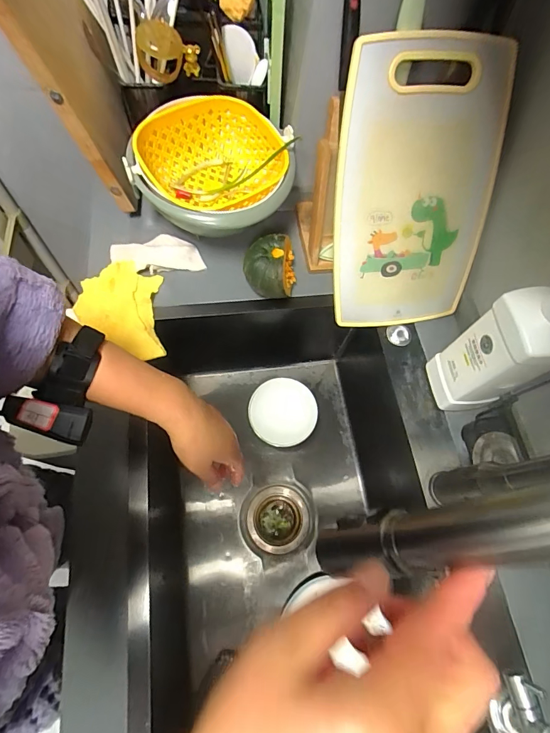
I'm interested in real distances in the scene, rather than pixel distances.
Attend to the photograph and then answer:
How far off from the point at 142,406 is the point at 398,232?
41.8 cm

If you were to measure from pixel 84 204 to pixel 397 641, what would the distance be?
1.107 m

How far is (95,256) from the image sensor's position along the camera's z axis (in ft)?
3.575

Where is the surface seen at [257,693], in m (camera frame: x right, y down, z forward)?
(-0.006, 0.124, 0.151)

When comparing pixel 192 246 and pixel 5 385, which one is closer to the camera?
pixel 5 385

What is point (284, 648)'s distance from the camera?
6.17 inches

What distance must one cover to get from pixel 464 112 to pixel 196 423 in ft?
1.656

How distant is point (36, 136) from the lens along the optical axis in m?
0.828

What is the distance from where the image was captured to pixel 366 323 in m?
0.614

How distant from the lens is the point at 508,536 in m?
0.157

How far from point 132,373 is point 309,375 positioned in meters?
0.488

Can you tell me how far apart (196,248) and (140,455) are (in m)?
0.342

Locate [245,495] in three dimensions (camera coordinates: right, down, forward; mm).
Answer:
(-54, 237, 721)

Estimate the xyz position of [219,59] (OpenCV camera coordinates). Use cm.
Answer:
(-8.3, -46.0, 56.1)

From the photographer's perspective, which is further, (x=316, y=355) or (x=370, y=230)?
(x=316, y=355)

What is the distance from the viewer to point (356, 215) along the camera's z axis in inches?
20.70

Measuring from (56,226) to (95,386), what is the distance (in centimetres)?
86.2

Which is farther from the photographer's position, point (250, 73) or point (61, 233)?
point (61, 233)

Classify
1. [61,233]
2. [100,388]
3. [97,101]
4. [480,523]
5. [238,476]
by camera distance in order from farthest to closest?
[61,233], [97,101], [238,476], [100,388], [480,523]

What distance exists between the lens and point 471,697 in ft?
0.513

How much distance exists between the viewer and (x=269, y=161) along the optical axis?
2.012 feet

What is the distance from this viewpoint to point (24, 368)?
32.3 centimetres

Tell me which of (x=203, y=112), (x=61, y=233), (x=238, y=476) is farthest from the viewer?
(x=61, y=233)
